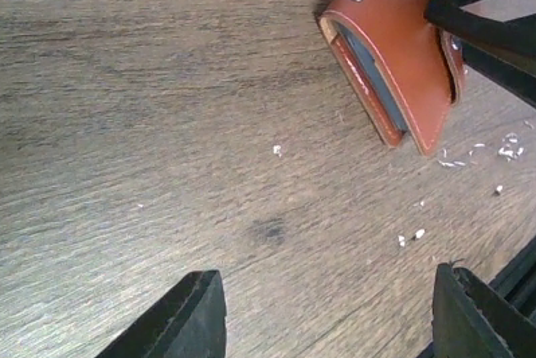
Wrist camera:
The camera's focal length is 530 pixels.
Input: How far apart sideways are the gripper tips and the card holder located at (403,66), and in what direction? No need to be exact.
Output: 31 millimetres to the right.
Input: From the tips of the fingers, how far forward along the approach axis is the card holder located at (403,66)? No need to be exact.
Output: 134 millimetres.
